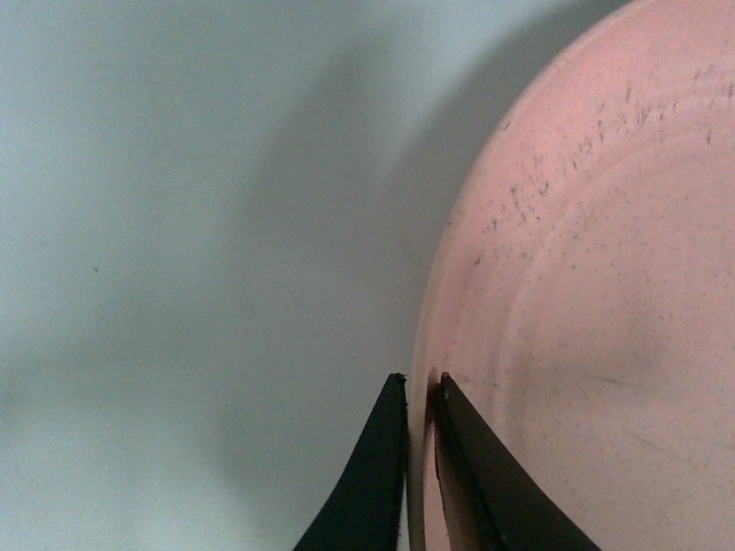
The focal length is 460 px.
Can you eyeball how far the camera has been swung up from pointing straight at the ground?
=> 8 deg
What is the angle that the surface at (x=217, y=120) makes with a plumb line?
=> 90 deg
